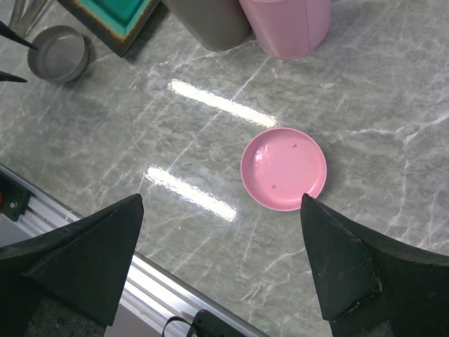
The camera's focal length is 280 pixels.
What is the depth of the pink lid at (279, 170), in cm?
36.9
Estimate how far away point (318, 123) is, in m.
0.378
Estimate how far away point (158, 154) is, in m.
0.458
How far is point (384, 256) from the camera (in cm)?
7.0
